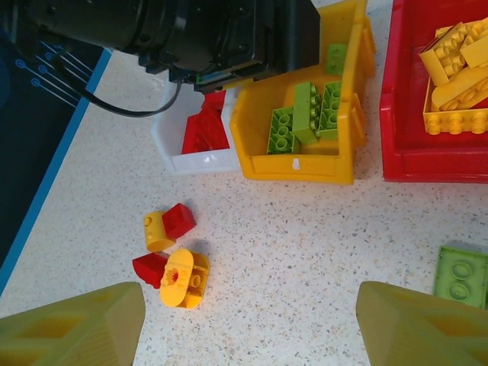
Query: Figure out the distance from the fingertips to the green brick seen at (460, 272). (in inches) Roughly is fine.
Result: 8 inches.
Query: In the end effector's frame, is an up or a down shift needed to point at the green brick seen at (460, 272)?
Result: Down.
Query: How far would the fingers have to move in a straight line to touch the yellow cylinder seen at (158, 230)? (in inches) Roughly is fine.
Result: 12 inches.
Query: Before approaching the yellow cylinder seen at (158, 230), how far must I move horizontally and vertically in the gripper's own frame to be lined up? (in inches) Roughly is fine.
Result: Left 4 inches and down 6 inches.
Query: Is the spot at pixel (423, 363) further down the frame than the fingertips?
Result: Yes.
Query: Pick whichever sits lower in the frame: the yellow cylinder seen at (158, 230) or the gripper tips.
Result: The gripper tips.
